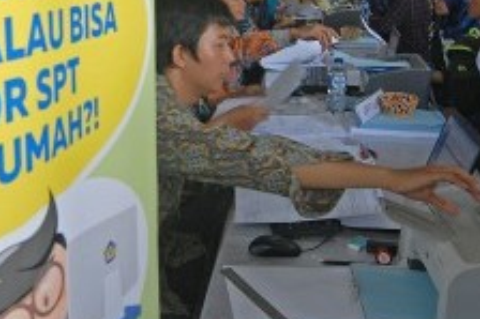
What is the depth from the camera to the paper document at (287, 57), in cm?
361.5
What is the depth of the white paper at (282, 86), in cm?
284.7
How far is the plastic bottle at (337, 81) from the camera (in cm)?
299.0
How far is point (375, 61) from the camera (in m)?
3.391
